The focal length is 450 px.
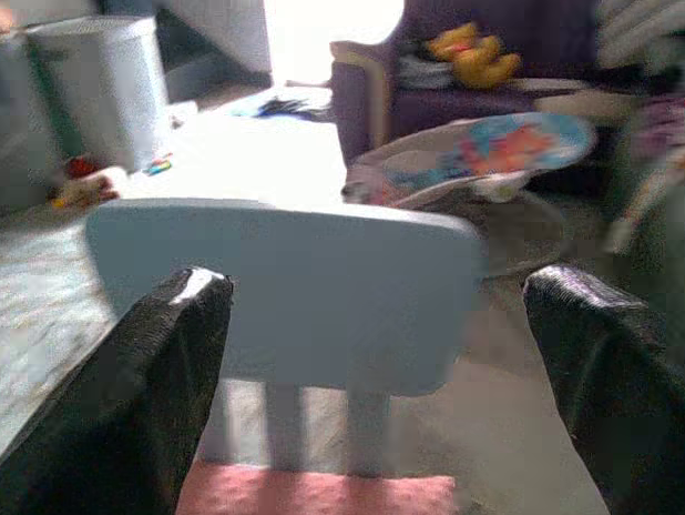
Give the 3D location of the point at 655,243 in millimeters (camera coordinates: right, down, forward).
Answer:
(614, -27, 871)

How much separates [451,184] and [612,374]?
109.4cm

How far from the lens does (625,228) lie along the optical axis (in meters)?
0.96

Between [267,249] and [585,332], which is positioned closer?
[585,332]

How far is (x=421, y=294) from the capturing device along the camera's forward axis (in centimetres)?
38.0

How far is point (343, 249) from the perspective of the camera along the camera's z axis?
1.231 feet

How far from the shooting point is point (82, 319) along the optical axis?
3.869ft

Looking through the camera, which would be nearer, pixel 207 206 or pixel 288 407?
pixel 207 206

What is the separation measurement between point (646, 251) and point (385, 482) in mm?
755

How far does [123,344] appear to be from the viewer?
0.225 ft

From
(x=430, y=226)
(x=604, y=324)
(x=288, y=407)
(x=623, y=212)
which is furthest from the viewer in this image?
(x=623, y=212)

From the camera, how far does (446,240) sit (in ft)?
1.18

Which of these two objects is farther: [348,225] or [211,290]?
[348,225]

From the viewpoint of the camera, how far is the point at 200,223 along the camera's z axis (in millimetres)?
385

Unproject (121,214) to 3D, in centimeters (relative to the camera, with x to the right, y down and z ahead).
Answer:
(-19.2, -3.7, 39.1)

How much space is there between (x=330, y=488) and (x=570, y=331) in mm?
440

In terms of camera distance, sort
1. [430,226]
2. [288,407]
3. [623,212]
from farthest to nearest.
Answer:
[623,212] → [288,407] → [430,226]

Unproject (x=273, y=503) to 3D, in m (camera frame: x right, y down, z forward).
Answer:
(-0.068, 0.243, 0.448)

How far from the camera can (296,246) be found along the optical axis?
380 mm

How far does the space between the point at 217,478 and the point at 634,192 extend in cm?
102.2

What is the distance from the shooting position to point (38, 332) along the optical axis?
1.14 metres

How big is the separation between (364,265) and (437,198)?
2.655 feet
